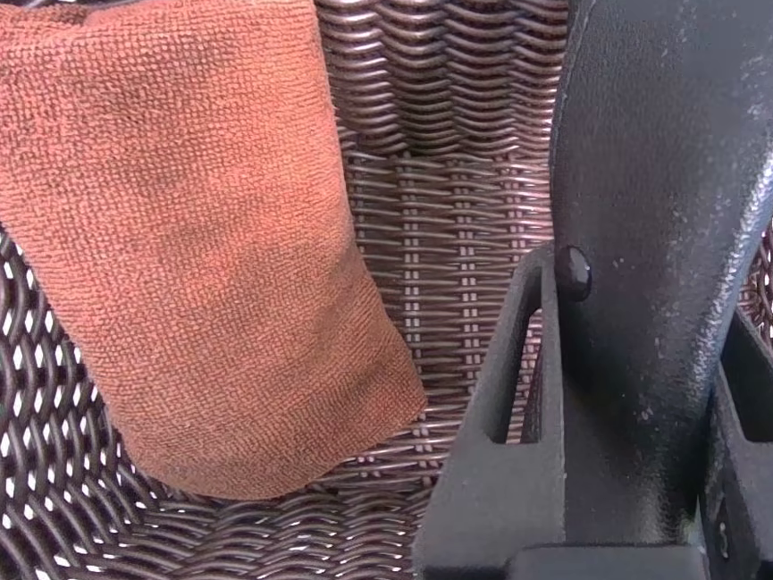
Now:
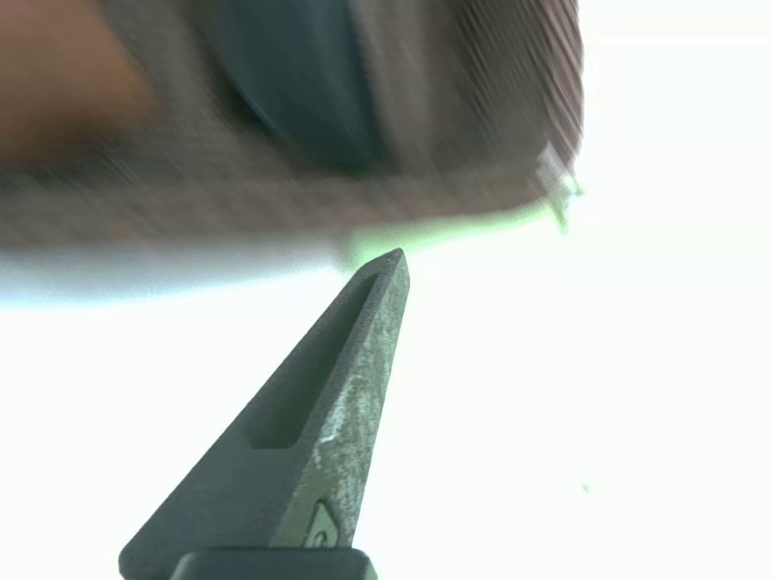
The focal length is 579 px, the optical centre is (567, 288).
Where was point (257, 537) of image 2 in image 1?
on the gripper
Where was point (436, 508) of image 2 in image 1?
out of view
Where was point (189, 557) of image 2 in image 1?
on the gripper
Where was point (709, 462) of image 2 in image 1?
out of view
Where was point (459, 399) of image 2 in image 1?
out of view
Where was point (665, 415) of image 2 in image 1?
out of view
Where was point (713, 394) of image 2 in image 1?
out of view
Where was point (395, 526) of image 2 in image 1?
out of view
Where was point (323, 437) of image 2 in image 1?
on the gripper
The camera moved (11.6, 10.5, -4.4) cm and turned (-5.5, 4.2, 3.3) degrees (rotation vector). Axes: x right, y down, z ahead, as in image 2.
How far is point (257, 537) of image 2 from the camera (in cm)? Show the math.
Same point in image 1: it moves with the camera, so can't triangulate
Depth by eye: about 6.1 cm
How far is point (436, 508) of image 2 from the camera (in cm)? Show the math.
Same point in image 1: out of view, so can't triangulate
Depth by eye: about 28.3 cm
